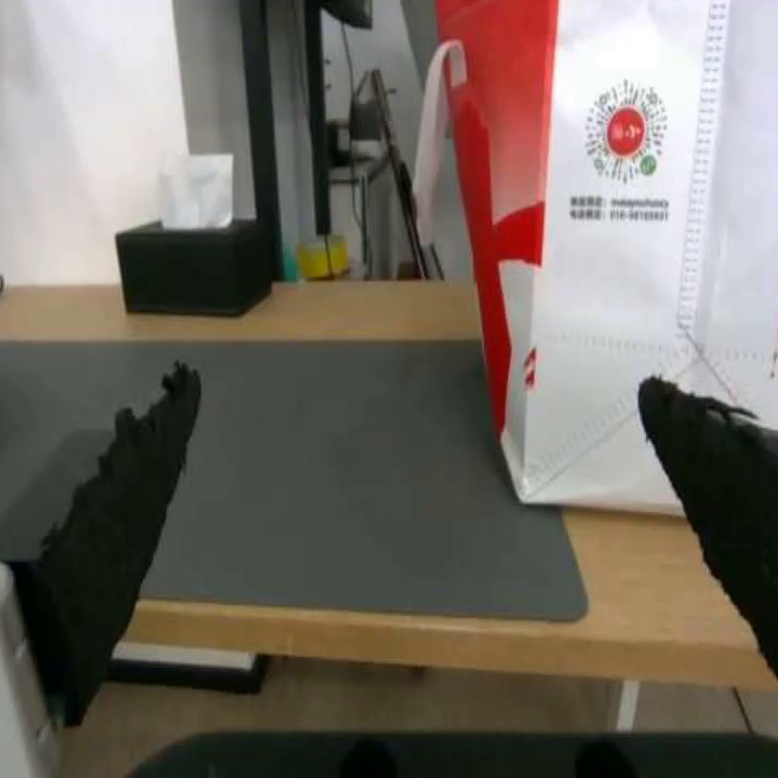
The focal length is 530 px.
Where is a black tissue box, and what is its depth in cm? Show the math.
Pixel: (177, 271)
Edge pixels: (120, 269), (274, 267)
Apparent size = sqrt((274 - 120)^2 + (269 - 267)^2) = 154 px
Actual size ≈ 23.3 cm
Depth = focal length * actual size / apparent size = 530 * 23.3 / 154 = 80.2 cm
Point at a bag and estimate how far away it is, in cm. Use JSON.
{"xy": [674, 169], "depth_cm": 31.9}
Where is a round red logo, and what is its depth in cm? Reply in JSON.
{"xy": [628, 125], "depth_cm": 32.1}
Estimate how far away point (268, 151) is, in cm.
101.7
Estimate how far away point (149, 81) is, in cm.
88.6
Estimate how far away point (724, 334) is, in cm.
33.2
